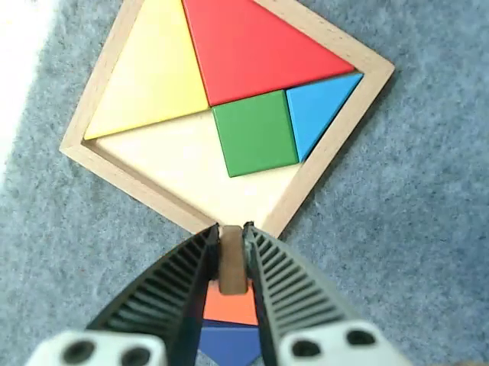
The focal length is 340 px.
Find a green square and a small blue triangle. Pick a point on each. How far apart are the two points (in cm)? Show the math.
Green square: pixel (257, 133), depth ≈ 16.3 cm
Small blue triangle: pixel (318, 103), depth ≈ 15.6 cm
Offset across the image ≈ 3.0 cm
Depth offset = 16.3 - 15.6 = 0.7 cm
Straight-line distance = sqrt(offset across the image^2 + depth offset^2) = sqrt(3.0^2 + 0.7^2) = 3.1 cm
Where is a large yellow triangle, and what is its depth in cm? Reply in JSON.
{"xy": [156, 72], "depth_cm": 16.4}
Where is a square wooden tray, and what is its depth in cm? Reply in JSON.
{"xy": [168, 160], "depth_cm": 17.9}
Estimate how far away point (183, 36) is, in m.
0.158
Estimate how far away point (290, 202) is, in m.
0.174
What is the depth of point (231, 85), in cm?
15.9
